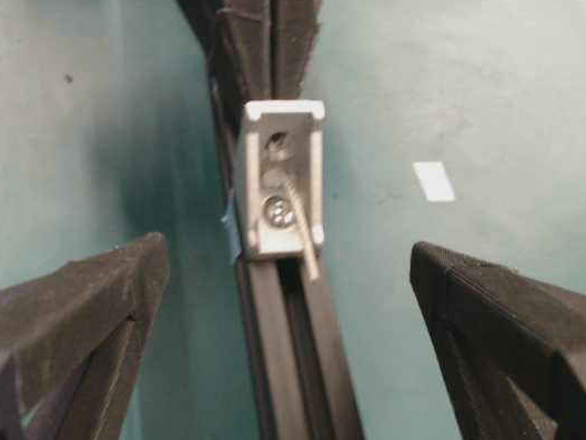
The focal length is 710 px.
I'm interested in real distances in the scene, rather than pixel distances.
Straight-line distance, the point at (351, 418) to the point at (58, 239): 10.9 cm.
Between the point at (424, 431) and the point at (140, 88), the greater distance from the camera belongs to the point at (140, 88).
From the lens, the point at (351, 418) is about 15.2 cm away.
The point at (370, 132) and the point at (424, 431) sit about 11.4 cm from each other.
The point at (196, 99) is at a depth of 25.9 cm.
In the comparison between the point at (58, 239) and the point at (370, 132), the closer to the camera is the point at (58, 239).
The camera's distance to the point at (19, 136) comes out to 23.4 cm.
